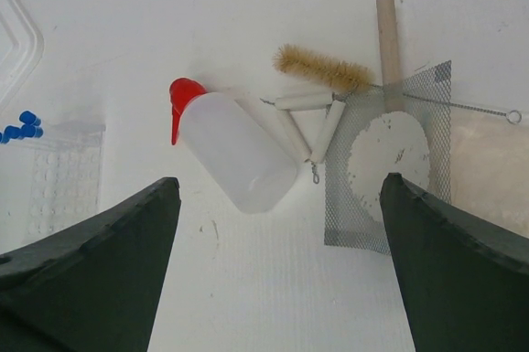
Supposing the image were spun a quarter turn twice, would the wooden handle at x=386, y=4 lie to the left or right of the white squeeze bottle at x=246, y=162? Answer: Left
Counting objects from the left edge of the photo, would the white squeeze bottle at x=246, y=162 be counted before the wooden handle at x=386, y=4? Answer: Yes
